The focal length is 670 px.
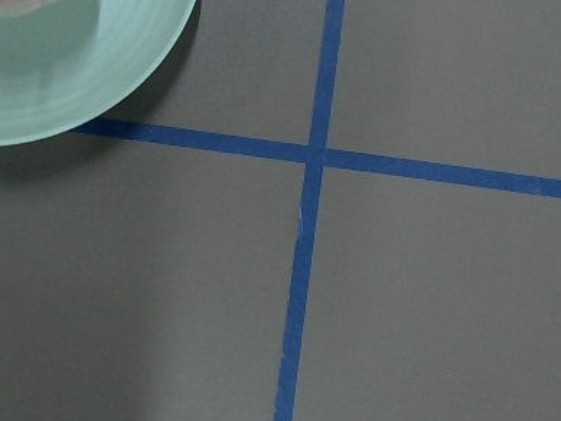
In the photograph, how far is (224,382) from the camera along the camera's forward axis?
0.370 m

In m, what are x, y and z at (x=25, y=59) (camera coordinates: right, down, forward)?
(-0.140, -0.082, 0.349)

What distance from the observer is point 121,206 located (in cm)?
36.2

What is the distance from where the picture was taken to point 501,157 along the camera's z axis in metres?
0.389

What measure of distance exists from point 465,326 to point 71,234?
0.223 meters

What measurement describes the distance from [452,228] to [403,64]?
96 mm

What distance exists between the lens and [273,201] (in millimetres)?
373

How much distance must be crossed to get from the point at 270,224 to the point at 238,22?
115 millimetres

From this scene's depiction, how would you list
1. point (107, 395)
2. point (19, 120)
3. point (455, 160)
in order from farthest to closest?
point (455, 160) → point (107, 395) → point (19, 120)

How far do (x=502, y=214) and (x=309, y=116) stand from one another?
0.122 m

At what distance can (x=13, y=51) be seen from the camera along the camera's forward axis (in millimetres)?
348

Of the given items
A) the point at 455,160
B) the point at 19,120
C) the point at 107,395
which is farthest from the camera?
the point at 455,160

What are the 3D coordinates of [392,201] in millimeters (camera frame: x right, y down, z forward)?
(62, -6, 381)

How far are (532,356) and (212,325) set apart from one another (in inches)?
7.02

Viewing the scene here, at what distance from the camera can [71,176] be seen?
35.8 centimetres

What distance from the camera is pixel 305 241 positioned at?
0.375 m

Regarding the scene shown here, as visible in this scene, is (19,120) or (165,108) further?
(165,108)

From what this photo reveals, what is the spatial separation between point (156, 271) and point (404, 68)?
180 millimetres

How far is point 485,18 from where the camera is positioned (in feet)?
1.272

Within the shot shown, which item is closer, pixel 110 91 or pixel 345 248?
pixel 110 91

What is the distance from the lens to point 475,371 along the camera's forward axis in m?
0.388

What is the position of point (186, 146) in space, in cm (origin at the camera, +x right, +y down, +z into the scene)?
(-5.2, -3.6, 36.6)
